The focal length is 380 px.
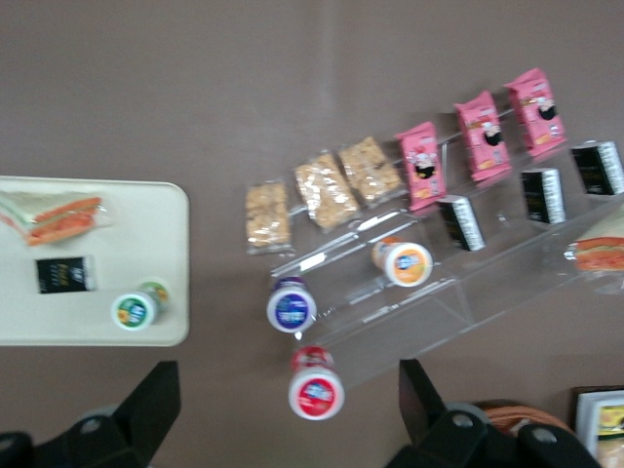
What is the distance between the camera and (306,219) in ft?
2.02

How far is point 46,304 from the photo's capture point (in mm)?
595

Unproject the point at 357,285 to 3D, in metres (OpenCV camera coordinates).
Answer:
(0.069, 0.085, 0.635)

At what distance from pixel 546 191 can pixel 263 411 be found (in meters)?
0.56

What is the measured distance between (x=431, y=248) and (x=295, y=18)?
430mm

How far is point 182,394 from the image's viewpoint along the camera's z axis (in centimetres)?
63.2

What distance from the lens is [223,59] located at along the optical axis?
0.58 metres

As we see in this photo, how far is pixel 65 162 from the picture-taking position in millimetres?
577

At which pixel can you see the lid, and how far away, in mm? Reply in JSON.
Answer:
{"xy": [134, 309], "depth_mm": 525}

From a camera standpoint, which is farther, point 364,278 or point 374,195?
point 364,278

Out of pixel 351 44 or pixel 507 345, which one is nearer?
pixel 351 44

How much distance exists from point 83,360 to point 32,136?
363 millimetres

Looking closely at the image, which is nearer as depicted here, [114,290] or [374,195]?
[374,195]

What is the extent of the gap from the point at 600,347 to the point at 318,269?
0.54 meters

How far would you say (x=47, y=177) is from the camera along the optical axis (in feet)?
1.89

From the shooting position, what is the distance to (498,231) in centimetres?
64.4

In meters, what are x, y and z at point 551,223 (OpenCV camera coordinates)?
(0.319, -0.015, 0.505)

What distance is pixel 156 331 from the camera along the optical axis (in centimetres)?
61.3
